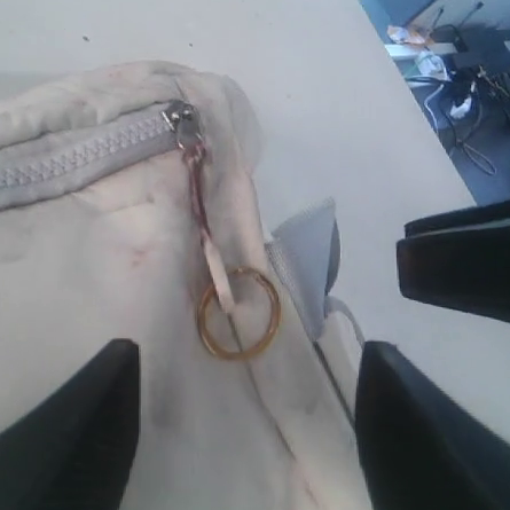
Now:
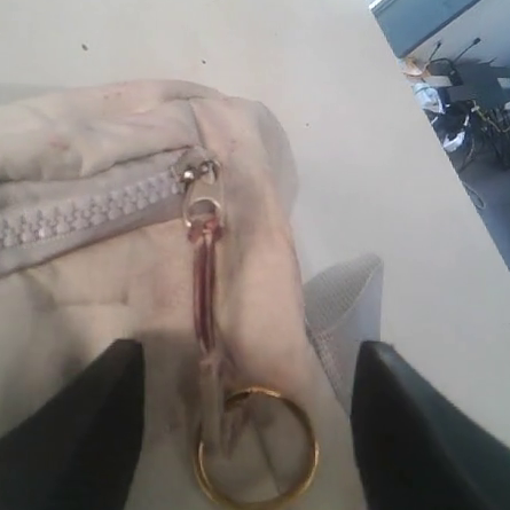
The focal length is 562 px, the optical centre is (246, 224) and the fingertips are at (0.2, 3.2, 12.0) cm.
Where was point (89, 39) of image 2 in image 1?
[89, 31]
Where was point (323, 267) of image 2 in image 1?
[294, 213]
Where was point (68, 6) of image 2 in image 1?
[68, 4]
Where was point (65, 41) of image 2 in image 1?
[67, 35]
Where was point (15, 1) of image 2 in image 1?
[23, 3]
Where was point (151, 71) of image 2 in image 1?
[144, 55]
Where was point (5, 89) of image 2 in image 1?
[15, 78]
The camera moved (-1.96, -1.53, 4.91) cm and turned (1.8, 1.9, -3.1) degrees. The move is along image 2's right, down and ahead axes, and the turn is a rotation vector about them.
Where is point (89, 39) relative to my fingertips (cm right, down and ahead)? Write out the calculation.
Same point in image 1: (89, 31)
Lens distortion: small
With the camera's turn undone = (89, 31) rotated by (-1.8, -1.9, 3.1) degrees = (81, 40)
Parallax in x = 81 − 89 = -8 px, too small to triangulate
Estimated depth ≈ 30.5 cm
Right of the camera ≈ -8.4 cm
Down from the camera ≈ -9.9 cm
From the fingertips = (right, down, depth) − fingertips = (-8.4, -9.9, 30.5) − (0.2, 3.2, 12.0) = (-8.6, -13.1, 18.5) cm
Between the fingers? no
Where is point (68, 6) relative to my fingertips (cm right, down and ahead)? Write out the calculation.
Same point in image 1: (68, 4)
Lens distortion: small
With the camera's turn undone = (68, 4) rotated by (-1.8, -1.9, 3.1) degrees = (61, 12)
Parallax in x = 61 − 68 = -7 px, too small to triangulate
Estimated depth ≈ 30.7 cm
Right of the camera ≈ -9.6 cm
Down from the camera ≈ -11.8 cm
From the fingertips = (right, down, depth) − fingertips = (-9.6, -11.8, 30.7) − (0.2, 3.2, 12.0) = (-9.8, -15.0, 18.7) cm
Between the fingers? no
